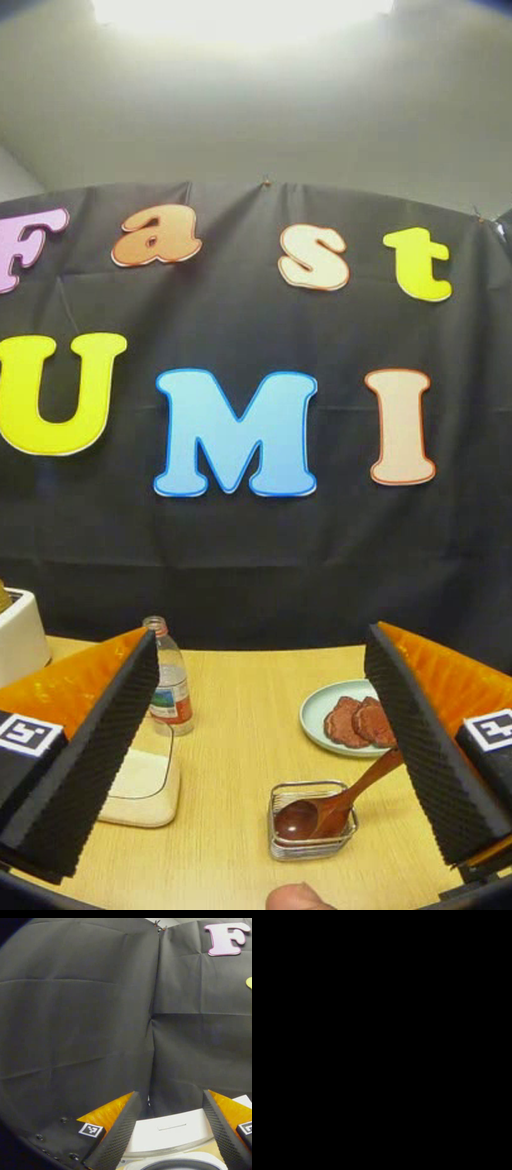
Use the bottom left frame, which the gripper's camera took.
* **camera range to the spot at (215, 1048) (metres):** 0.543
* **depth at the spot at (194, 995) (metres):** 0.616
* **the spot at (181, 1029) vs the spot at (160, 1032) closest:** spot at (181, 1029)
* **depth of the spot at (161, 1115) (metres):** 0.870
